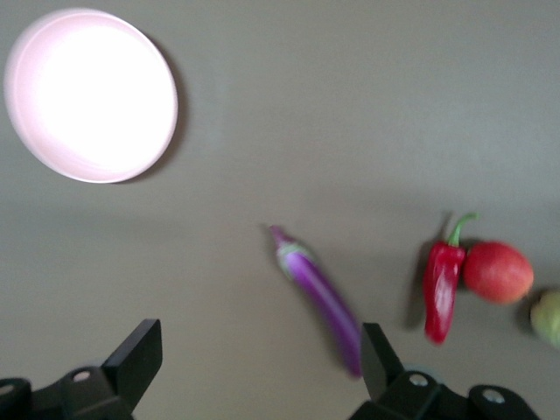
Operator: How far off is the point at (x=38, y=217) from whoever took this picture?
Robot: 45.3 centimeters.
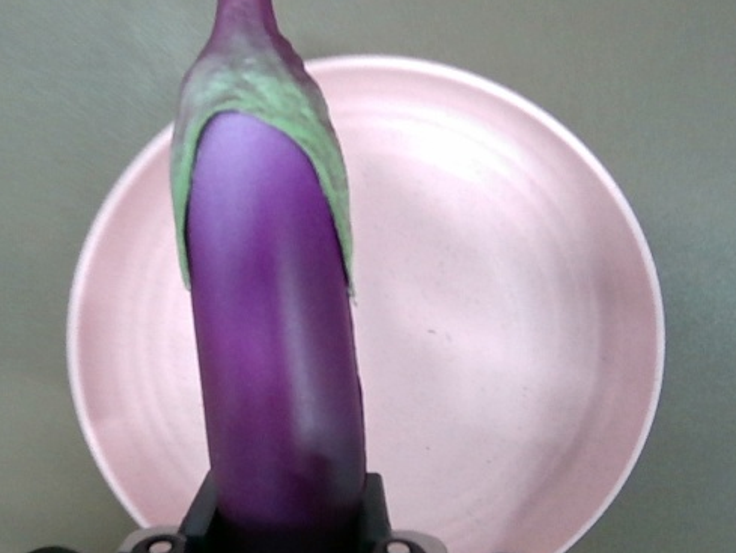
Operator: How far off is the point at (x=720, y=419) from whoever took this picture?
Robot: 23.0 centimeters.
